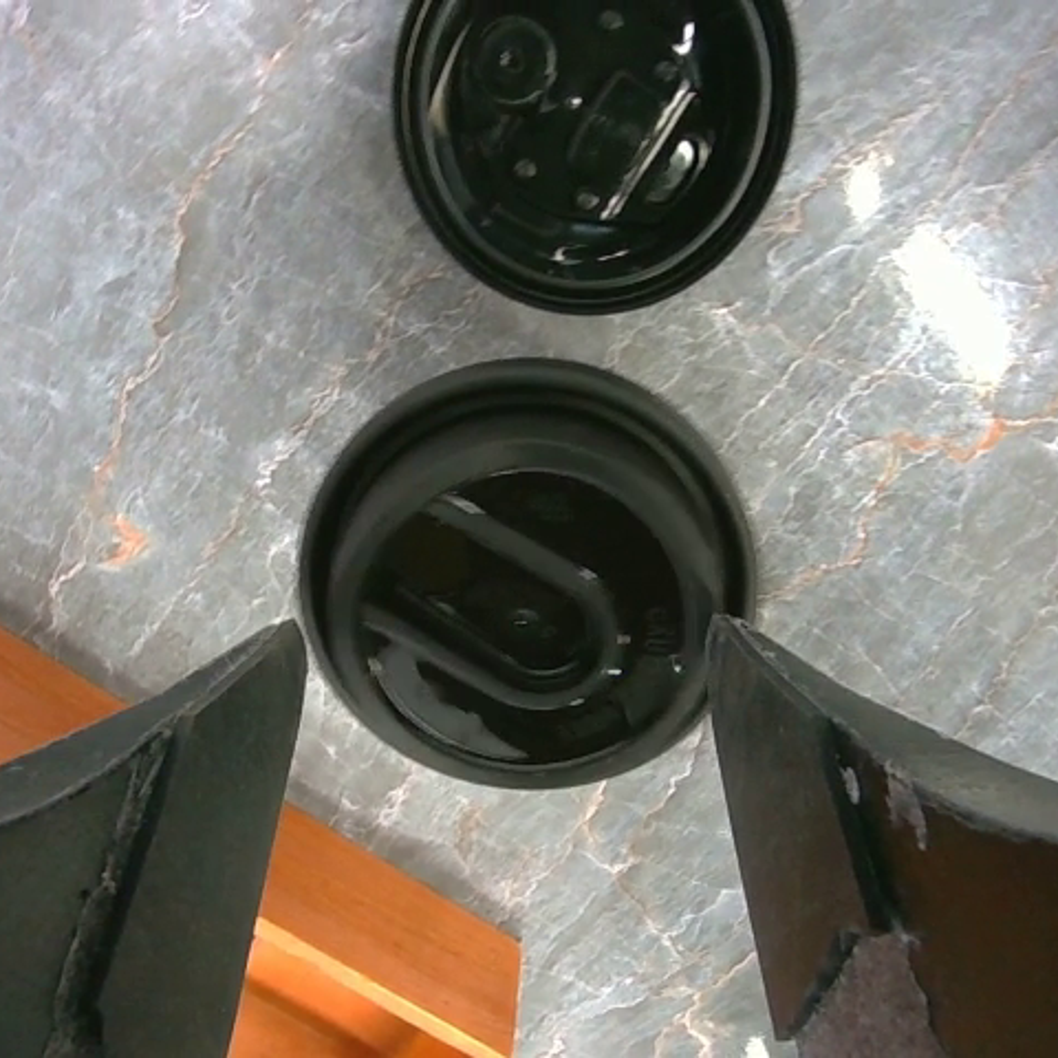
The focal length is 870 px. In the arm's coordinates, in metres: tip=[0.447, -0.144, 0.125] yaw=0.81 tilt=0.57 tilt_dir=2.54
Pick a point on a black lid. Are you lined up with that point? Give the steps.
Black lid: at (596, 144)
Spot straight below the gripper: (511, 609)
Error right in the picture ≈ 0.013 m
Error up in the picture ≈ 0.088 m
Picture right, in the arm's axes = (cos(yaw), sin(yaw)) = (cos(0.81), sin(0.81)) = (0.689, 0.724)
Picture up, in the arm's axes = (-sin(yaw), cos(yaw)) = (-0.724, 0.689)
Move = error right × picture right + error up × picture up = 0.013 × (0.689, 0.724) + 0.088 × (-0.724, 0.689) = (-0.055, 0.070) m
Goal = tip + move = (0.447, -0.144) + (-0.055, 0.070) = (0.392, -0.074) m
Distance to move = √((-0.055)² + 0.070²) = 0.089 m
Lined up (within 0.02 m)? 0.089 ≥ 0.02, so no
